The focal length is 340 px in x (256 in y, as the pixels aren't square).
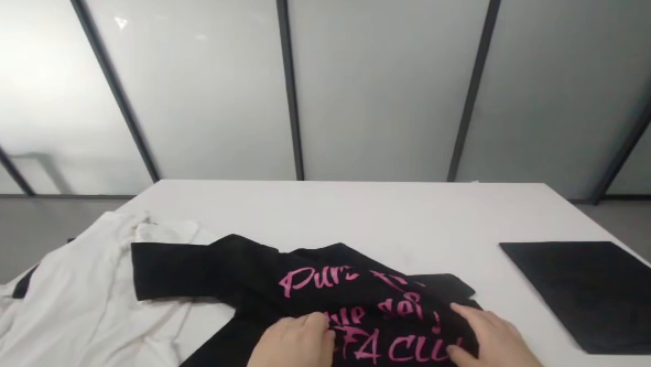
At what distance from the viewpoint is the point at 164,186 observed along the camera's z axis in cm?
105.6

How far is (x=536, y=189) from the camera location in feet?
3.196

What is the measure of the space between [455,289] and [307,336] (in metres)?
0.292

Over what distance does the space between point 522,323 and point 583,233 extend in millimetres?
409

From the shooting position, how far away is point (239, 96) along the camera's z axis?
2.123 m

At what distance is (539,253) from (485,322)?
353mm

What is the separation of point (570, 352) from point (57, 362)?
0.707m

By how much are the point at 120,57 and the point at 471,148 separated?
2.150m

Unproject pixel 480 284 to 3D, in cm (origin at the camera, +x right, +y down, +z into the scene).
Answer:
(27.6, 23.7, 56.8)

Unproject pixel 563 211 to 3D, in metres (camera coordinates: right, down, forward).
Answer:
(0.611, 0.096, 0.847)

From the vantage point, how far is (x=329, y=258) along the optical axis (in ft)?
2.143

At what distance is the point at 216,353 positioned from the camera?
1.436 feet

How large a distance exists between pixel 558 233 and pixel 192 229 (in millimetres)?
839

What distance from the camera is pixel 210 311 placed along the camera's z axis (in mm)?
529

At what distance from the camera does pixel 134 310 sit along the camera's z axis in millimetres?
526

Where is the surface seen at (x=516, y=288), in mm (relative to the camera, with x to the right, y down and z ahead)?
(331, 242, 552)

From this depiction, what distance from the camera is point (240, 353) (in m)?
0.430

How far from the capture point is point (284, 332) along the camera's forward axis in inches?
15.89
